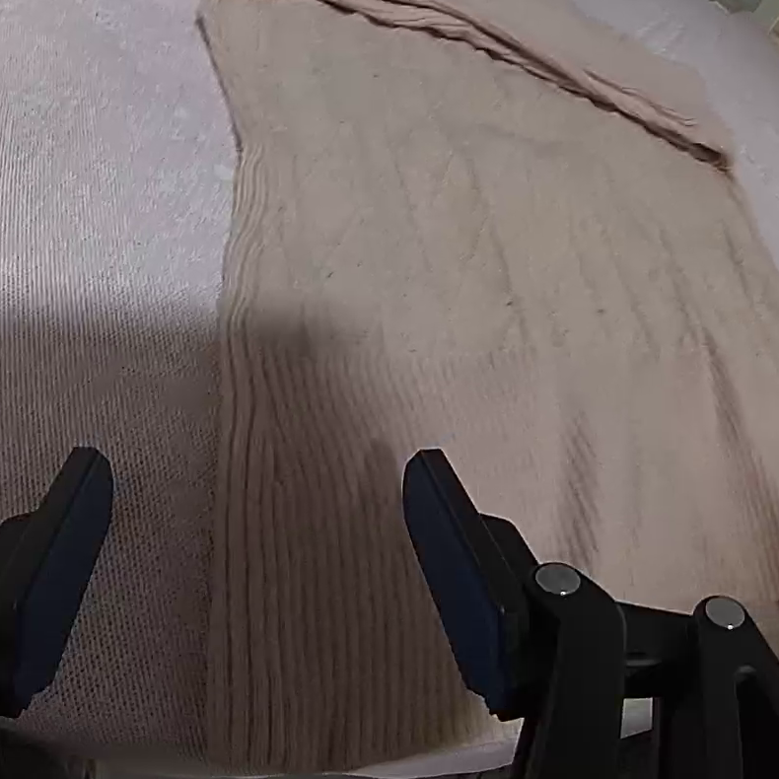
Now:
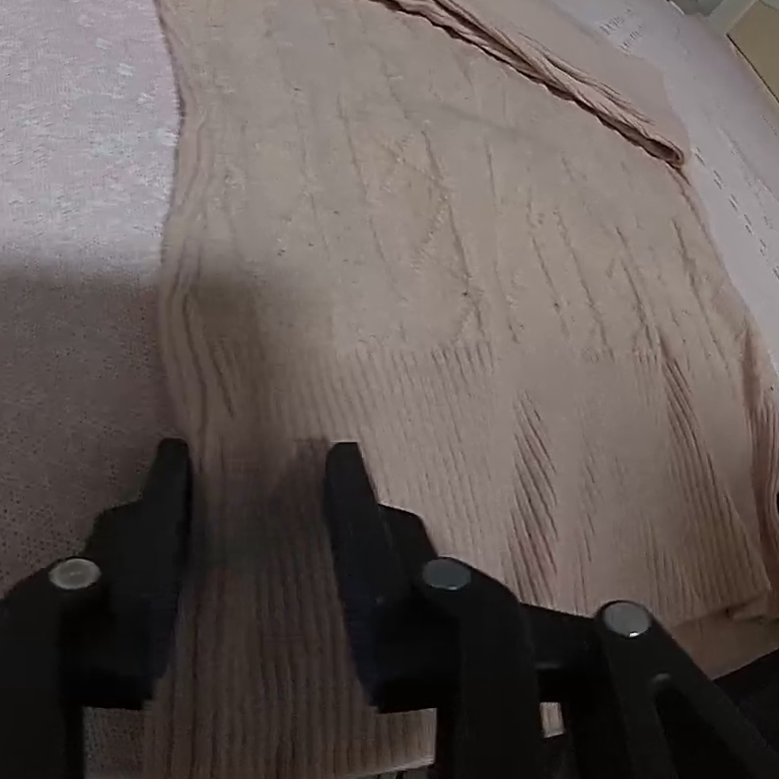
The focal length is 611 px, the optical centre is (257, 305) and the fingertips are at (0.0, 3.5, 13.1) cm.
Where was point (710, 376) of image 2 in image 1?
[761, 372]
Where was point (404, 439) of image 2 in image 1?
[453, 441]
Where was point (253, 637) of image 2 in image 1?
[307, 622]
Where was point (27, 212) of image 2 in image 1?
[100, 246]
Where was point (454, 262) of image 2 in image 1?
[497, 274]
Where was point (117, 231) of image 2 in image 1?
[184, 260]
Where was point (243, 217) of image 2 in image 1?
[295, 243]
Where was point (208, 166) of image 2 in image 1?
[263, 197]
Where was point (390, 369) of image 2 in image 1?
[439, 376]
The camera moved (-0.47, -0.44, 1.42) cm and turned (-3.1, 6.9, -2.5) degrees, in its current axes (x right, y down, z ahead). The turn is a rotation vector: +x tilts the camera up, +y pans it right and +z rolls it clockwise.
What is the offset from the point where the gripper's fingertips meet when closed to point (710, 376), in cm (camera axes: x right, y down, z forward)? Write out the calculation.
Match in image 1: (761, 372)
Lens distortion: too large to triangulate
Depth by eye ≈ 21.6 cm
Right of the camera ≈ 20.2 cm
Down from the camera ≈ 3.2 cm
Offset = (right, down, depth) - fingertips = (20.2, 3.2, 21.6) - (0.0, 3.5, 13.1) = (20.2, -0.3, 8.5) cm
If I closed now, would that point be between the fingertips? no
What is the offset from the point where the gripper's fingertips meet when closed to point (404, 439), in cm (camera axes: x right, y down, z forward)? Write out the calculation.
Match in image 1: (453, 441)
Lens distortion: too large to triangulate
Depth by eye ≈ 14.0 cm
Right of the camera ≈ 3.5 cm
Down from the camera ≈ 3.2 cm
Offset = (right, down, depth) - fingertips = (3.5, 3.2, 14.0) - (0.0, 3.5, 13.1) = (3.5, -0.3, 0.9) cm
If I closed now, would that point be between the fingertips? maybe
